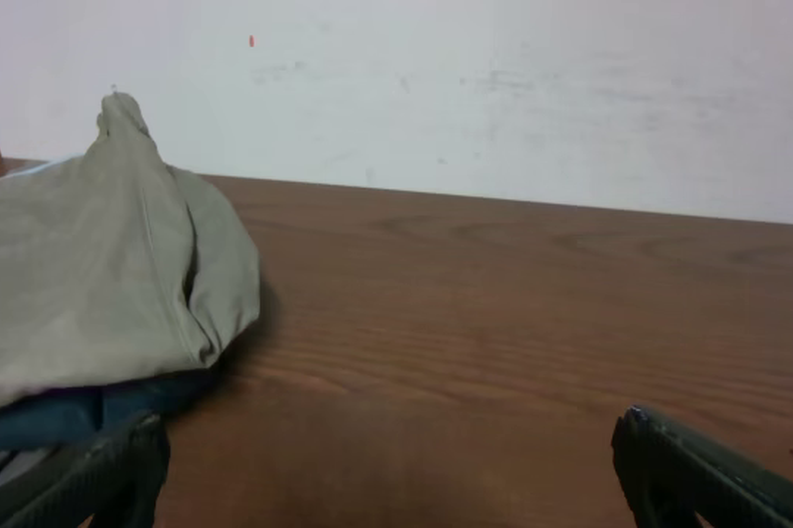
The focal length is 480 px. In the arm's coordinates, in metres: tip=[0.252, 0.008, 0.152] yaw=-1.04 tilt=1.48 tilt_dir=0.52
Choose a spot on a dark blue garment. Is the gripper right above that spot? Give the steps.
Dark blue garment: at (55, 418)
Going straight down, the gripper lands: below the picture
Gap right in the picture: about -0.167 m
Gap up in the picture: about 0.107 m
Picture right, in the arm's axes = (cos(yaw), sin(yaw)) = (cos(-1.04), sin(-1.04)) = (0.506, -0.862)
Picture up, in the arm's axes = (-sin(yaw), cos(yaw)) = (0.862, 0.506)
Move = gap right * picture right + gap up * picture up = -0.167 * (0.506, -0.862) + 0.107 * (0.862, 0.506) = (0.008, 0.198) m
Target = tip + move = (0.252, 0.008) + (0.008, 0.198) = (0.260, 0.206) m
Length of the move = sqrt(0.008^2 + 0.198^2) = 0.198 m
Lined up (within 0.02 m)? 0.198 >= 0.02, so no
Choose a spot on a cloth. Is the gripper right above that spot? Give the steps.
Cloth: at (90, 255)
Going straight down, the gripper lands: below the picture
Gap right in the picture: about -0.175 m
Gap up in the picture: about 0.183 m
Picture right, in the arm's axes = (cos(yaw), sin(yaw)) = (cos(-1.04), sin(-1.04)) = (0.506, -0.862)
Picture up, in the arm's axes = (-sin(yaw), cos(yaw)) = (0.862, 0.506)
Move = gap right * picture right + gap up * picture up = -0.175 * (0.506, -0.862) + 0.183 * (0.862, 0.506) = (0.069, 0.243) m
Target = tip + move = (0.252, 0.008) + (0.069, 0.243) = (0.321, 0.251) m
Length of the move = sqrt(0.069^2 + 0.243^2) = 0.253 m
Lined up (within 0.02 m)? 0.253 >= 0.02, so no
